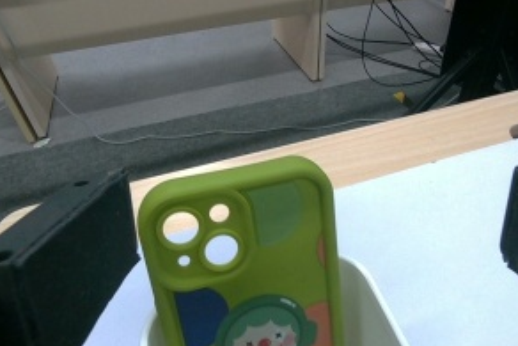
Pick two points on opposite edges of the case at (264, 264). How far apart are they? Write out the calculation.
Actual size ≈ 7.5 cm
Opposite edges: (149, 273), (337, 259)
Size in pixels = √((337 − 149)² + (273 − 259)²) = 189 px
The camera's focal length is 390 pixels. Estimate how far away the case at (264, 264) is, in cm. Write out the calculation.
Distance from the camera = focal length × actual size / size in pixels = 390 × 7.5 / 189 = 15.5 cm
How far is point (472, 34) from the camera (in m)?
1.353
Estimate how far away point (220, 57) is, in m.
2.038
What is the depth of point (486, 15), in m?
1.308
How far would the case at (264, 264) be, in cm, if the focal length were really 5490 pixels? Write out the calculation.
Distance from the camera = focal length × actual size / size in pixels = 5490 × 7.5 / 189 = 217.9 cm
